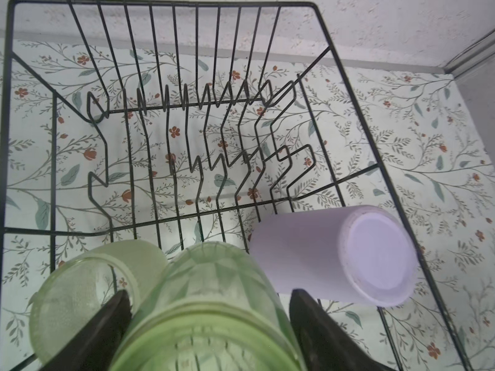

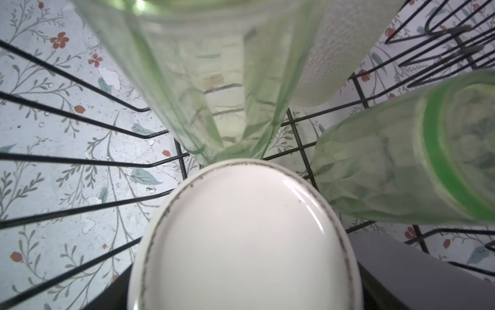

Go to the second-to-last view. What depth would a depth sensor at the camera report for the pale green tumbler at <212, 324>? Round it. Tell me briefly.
6 cm or so.
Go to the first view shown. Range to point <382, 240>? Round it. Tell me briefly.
Estimated at 16 cm.
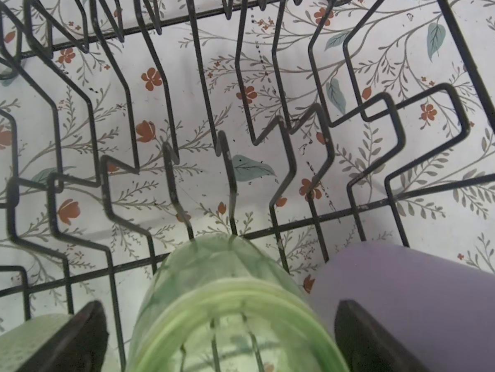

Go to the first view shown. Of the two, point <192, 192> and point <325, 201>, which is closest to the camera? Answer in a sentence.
That would be point <192, 192>.
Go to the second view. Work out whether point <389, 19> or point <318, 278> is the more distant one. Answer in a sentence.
Point <389, 19> is farther.
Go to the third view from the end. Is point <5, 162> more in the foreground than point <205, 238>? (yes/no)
yes
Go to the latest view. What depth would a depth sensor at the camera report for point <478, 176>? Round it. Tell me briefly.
Estimated at 22 cm.
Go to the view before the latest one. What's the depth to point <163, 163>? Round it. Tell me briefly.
Roughly 17 cm.
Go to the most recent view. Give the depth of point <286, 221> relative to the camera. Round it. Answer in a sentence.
That's 20 cm.
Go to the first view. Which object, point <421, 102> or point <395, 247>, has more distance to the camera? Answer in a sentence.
It would be point <421, 102>.
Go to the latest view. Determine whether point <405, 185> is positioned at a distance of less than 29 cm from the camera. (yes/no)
yes
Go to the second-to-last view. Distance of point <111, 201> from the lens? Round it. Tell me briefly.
About 16 cm.
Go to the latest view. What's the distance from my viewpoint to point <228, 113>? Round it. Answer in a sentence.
It's roughly 21 cm from the lens.
